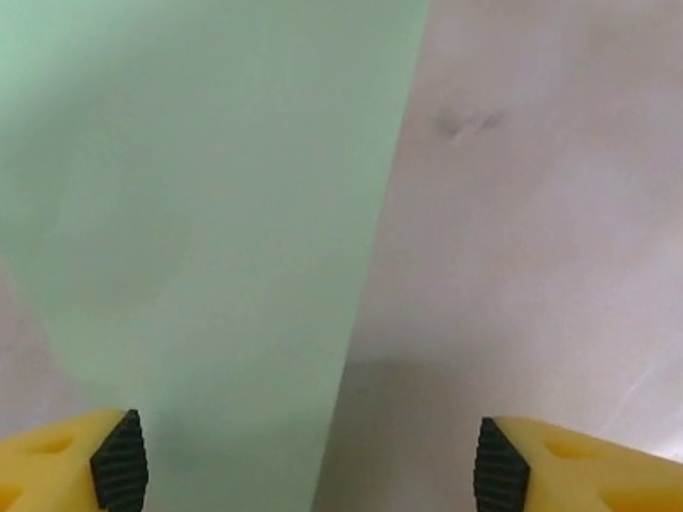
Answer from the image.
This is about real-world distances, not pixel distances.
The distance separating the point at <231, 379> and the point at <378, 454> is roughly 2.8 centimetres.
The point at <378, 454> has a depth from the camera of 11.6 centimetres.
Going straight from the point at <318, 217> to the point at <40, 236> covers 5.2 centimetres.
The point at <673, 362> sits 11.3 centimetres from the camera.
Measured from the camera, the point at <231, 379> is 11.8 centimetres away.
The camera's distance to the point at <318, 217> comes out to 11.8 centimetres.
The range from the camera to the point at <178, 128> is 12.1 centimetres.
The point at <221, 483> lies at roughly 11.7 centimetres from the camera.
